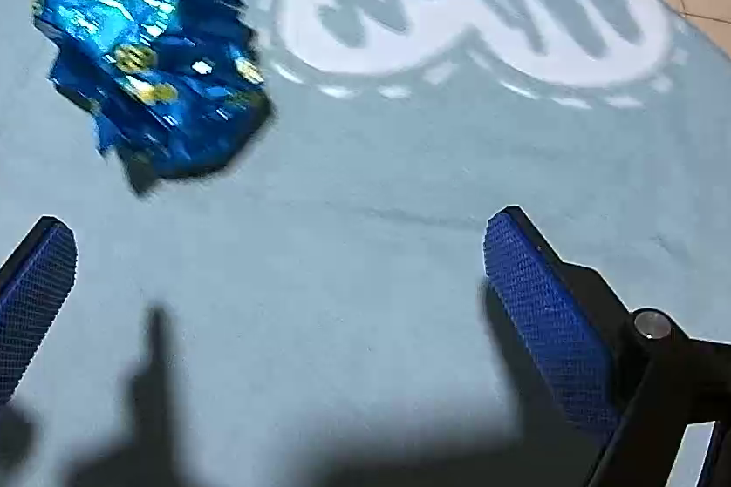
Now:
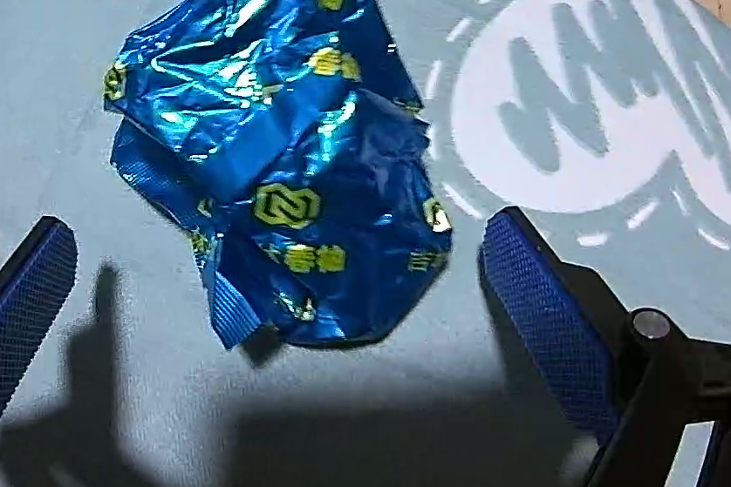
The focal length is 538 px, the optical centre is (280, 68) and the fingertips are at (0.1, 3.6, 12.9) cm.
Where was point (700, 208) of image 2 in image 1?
[503, 67]
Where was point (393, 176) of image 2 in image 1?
[214, 45]
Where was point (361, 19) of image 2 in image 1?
out of view
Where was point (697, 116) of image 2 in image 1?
out of view
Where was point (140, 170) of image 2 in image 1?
[63, 74]
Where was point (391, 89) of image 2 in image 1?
out of view
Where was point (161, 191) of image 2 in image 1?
[76, 84]
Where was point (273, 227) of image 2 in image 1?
[128, 74]
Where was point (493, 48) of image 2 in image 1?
out of view
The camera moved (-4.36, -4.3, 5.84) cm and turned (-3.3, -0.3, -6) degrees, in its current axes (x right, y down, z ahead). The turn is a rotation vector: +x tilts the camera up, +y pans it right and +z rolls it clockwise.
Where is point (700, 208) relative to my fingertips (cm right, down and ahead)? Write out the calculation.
In image 1: (503, 67)
Lens distortion: too large to triangulate
Depth ≈ 11.7 cm
Right of the camera ≈ 12.2 cm
Down from the camera ≈ 4.1 cm
Offset = (right, down, depth) - fingertips = (12.2, 4.1, 11.7) - (0.1, 3.6, 12.9) = (12.1, 0.5, -1.2) cm
Between the fingers? no
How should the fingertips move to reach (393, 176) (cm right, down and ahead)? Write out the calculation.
In image 1: (214, 45)
Lens distortion: small
Without the rotation = (214, 45) rotated by (3.3, 0.3, 6) degrees = (221, 7)
Parallax in x = 221 - 393 = -172 px
Pixels from centre = 221 - 280 = -59 px
Depth = (focal length · move right - pixels from centre · move ahead) / parallax = (538 · (-4.36) - (-59) · 5.84) / (-172) = (-2345.68 - (-344.56)) / (-172) = -2001.12 / (-172) = 11.6 cm
Right of the camera = (x - centre x) · depth / focal length = (393 - 280) · 11.6 / 538 = 2.4 cm
Down from the camera = (y - centre y) · depth / focal length = (176 - 68) · 11.6 / 538 = 2.3 cm
Offset = (right, down, depth) - fingertips = (2.4, 2.3, 11.6) - (0.1, 3.6, 12.9) = (2.3, -1.3, -1.3) cm
Between the fingers? maybe
